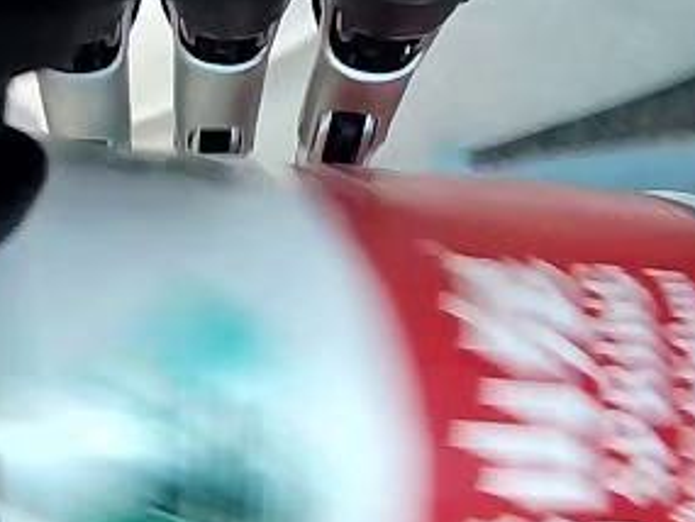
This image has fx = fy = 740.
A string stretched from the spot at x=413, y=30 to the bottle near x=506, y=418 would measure 0.05 m.
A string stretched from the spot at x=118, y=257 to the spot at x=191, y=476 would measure 0.03 m.
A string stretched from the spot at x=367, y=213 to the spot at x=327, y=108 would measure 0.04 m.
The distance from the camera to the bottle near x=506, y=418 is 0.10 m.
